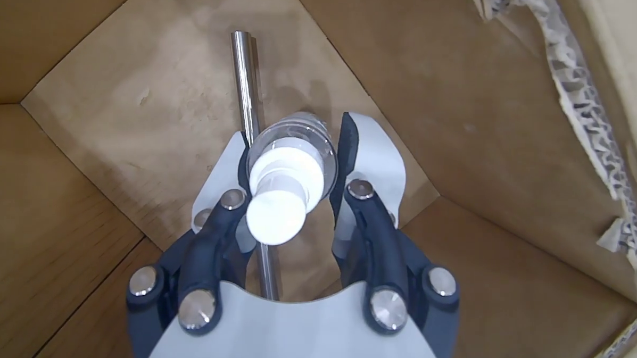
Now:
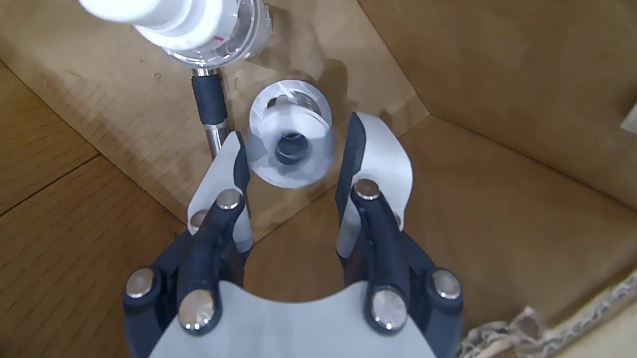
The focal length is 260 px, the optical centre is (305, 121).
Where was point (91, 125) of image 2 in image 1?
[141, 210]
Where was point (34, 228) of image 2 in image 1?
[102, 321]
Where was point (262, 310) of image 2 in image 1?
on the gripper
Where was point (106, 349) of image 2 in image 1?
out of view
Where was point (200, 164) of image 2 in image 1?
hidden
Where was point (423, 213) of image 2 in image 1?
hidden
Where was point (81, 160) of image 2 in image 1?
[131, 247]
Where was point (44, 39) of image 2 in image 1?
[109, 135]
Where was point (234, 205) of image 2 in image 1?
on the gripper
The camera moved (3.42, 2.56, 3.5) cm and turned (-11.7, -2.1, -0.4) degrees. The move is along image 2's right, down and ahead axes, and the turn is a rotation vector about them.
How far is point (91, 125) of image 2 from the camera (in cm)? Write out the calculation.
Match in image 1: (141, 210)
Lens distortion: small
Without the rotation = (141, 210) rotated by (11.7, 2.1, 0.4) degrees = (161, 152)
Shift in x = 161 − 91 = 70 px
Pixels from centre = 161 − 305 = -144 px
Depth = (focal length × move right − pixels from centre × move ahead) / shift = (260 × 3.42 − (-144) × 3.5) / 70 = (889.2 − (-504)) / 70 = 1393.2 / 70 = 19.9 cm
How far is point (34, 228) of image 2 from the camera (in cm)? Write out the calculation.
Match in image 1: (102, 321)
Lens distortion: too large to triangulate
Estimated depth ≈ 13.2 cm
